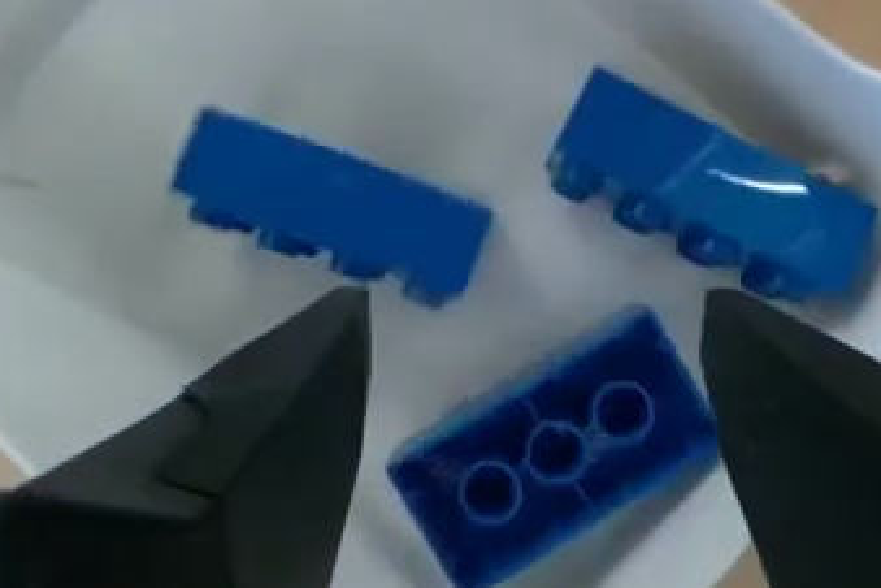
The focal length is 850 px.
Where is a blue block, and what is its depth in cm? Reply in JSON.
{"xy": [591, 427], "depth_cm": 16.8}
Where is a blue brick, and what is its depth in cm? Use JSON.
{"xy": [765, 219], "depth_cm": 16.6}
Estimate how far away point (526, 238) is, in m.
0.199
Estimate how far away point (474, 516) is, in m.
0.165
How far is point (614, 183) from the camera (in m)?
0.171
